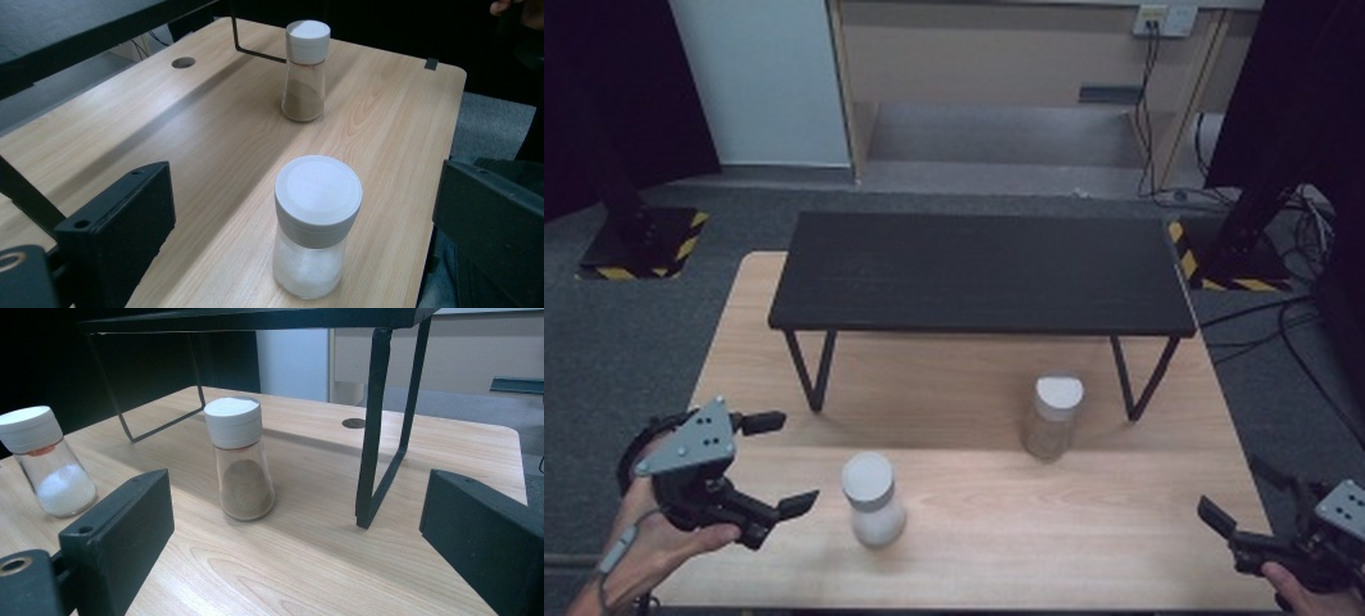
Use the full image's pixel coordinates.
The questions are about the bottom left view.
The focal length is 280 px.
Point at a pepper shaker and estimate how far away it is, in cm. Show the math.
Pixel: (242, 468)
Endpoints: (230, 397), (249, 520)
Size in the image = sqrt((249 - 230)^2 + (520 - 397)^2) = 124 px
Physical size ≈ 16.8 cm
Depth = focal length * physical size / size in the image = 280 * 16.8 / 124 = 37.9 cm
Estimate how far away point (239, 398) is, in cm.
35.0
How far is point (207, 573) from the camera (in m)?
0.324
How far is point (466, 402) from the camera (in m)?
2.282
